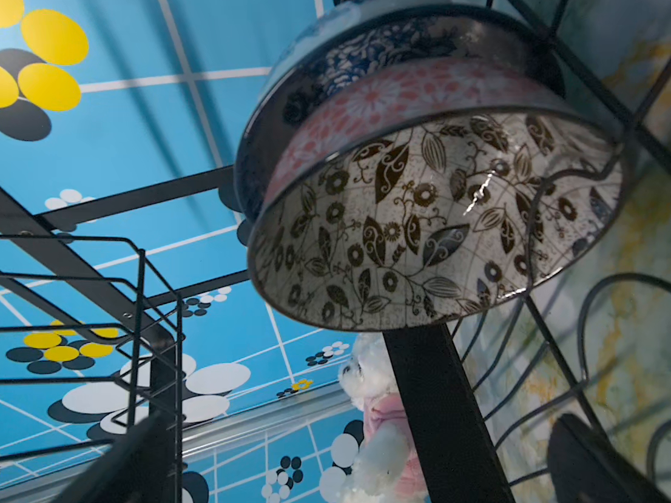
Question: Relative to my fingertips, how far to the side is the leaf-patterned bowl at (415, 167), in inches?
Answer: 1 in right

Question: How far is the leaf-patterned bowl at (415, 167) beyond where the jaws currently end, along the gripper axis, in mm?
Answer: approximately 94 mm

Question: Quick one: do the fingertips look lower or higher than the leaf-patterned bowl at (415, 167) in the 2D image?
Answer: lower

